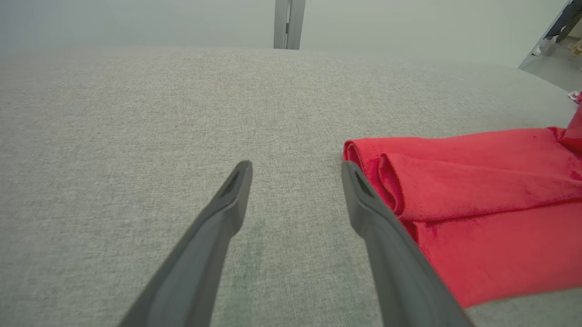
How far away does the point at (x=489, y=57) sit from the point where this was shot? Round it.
0.81 meters.
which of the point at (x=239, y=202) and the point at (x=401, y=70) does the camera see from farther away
The point at (x=401, y=70) is the more distant one.
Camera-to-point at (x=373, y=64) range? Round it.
I'd estimate 0.33 meters.
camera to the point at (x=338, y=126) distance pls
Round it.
It's roughly 0.21 meters from the lens.
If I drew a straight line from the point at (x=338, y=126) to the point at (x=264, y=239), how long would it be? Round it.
That's roughly 0.12 meters.
